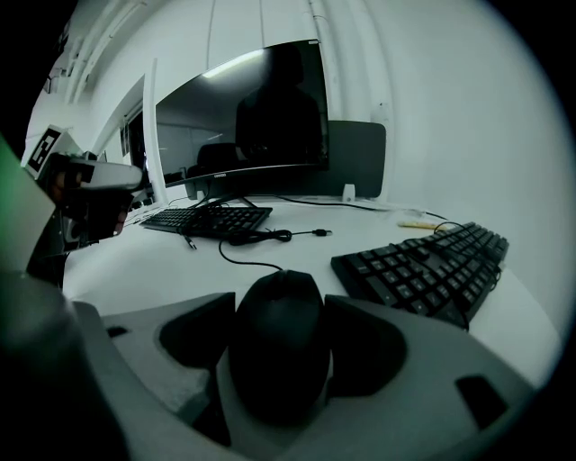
How much farther from the viewer is the spot at pixel <391, 165> than the spot at pixel <388, 291>? 27.5 cm
farther from camera: the spot at pixel <358, 261> than the spot at pixel <406, 238>? Write 1 for yes and 0 for no. 0
What's the camera's distance to the spot at pixel <385, 231>? 23.6 cm
What's the depth of the spot at pixel <402, 272> in this frame? 10.4 cm
what's the real distance the spot at pixel <402, 272> to the spot at pixel <388, 291> 3.1 cm
Check whether the distance from the camera to the spot at pixel <160, 266> is below 30 cm. Write 1 for yes and 0 for no. 1
How distant is the spot at pixel <358, 261> from the spot at pixel <406, 238>? 17.4 cm
